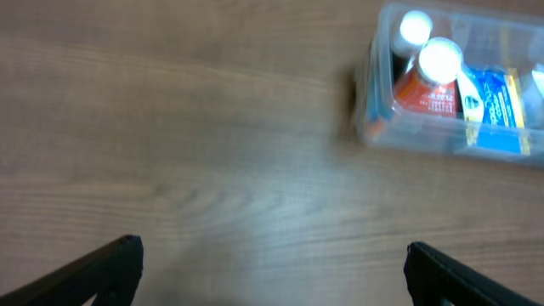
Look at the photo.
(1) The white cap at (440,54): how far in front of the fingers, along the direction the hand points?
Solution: 16.1 cm
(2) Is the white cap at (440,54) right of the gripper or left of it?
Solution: Right
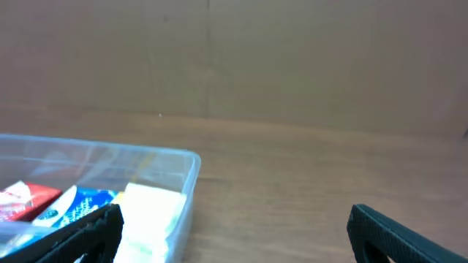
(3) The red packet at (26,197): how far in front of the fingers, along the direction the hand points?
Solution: 16.2 cm
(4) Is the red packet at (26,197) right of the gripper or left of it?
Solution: Left
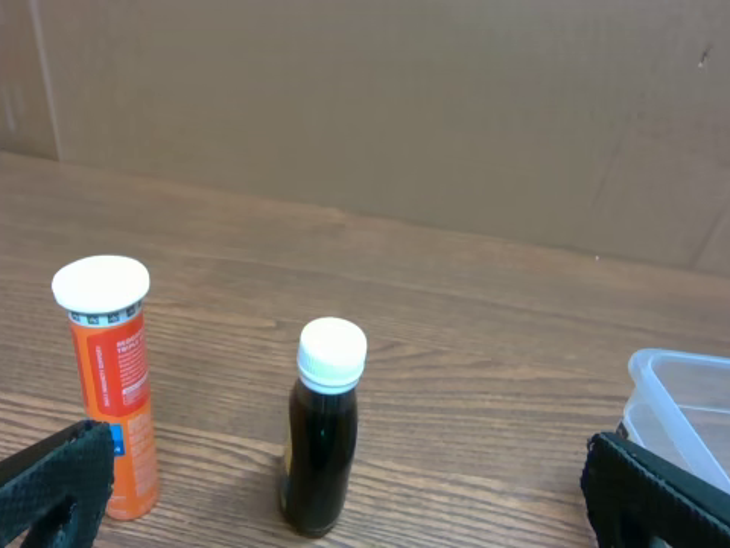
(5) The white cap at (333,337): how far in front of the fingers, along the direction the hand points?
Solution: 11.0 cm
